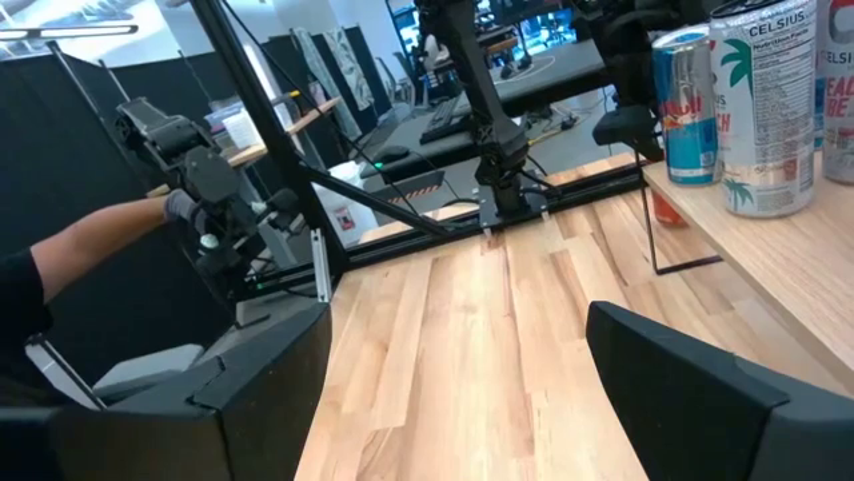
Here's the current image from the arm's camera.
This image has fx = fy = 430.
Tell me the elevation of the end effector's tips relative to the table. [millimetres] 303
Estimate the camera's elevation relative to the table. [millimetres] 369
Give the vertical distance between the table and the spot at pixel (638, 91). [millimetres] 206
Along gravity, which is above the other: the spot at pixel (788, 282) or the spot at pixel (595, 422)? spot at pixel (788, 282)
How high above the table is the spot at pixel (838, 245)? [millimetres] 150
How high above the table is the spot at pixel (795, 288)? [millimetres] 149
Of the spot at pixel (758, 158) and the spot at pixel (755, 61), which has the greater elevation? spot at pixel (755, 61)
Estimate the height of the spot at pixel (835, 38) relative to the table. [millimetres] 260
